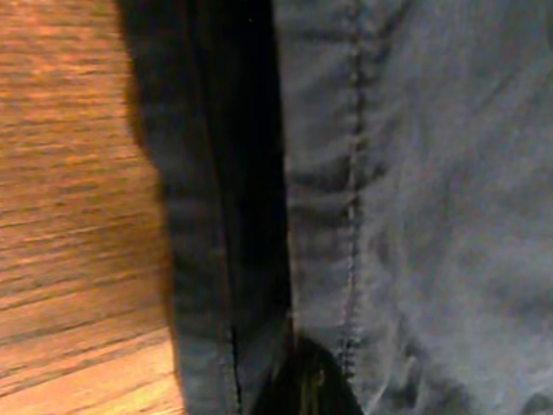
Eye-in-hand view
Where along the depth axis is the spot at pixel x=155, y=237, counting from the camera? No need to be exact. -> 9cm
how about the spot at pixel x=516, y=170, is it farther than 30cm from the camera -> no
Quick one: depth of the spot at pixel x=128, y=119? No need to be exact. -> 8cm
